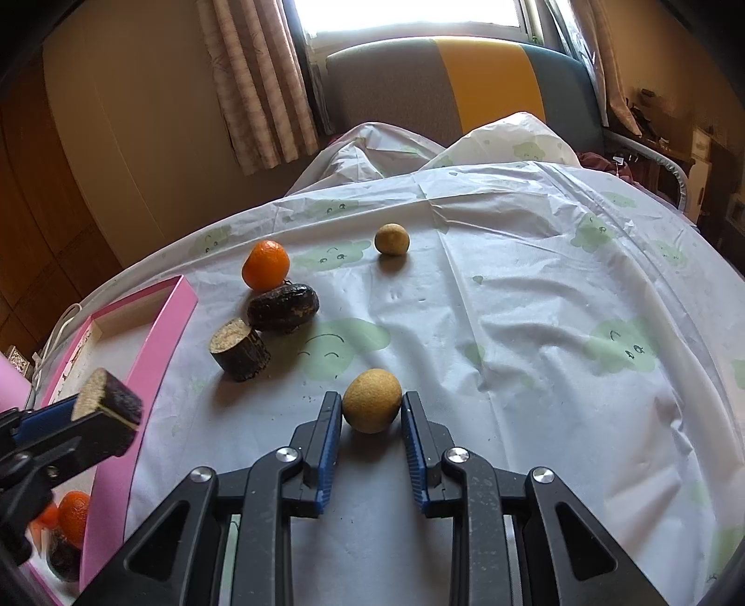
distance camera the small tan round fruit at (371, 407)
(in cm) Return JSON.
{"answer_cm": 11.0}

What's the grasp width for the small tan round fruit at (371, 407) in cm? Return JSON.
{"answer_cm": 2.4}

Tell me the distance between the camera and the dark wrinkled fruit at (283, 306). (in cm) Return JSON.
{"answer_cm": 15.5}

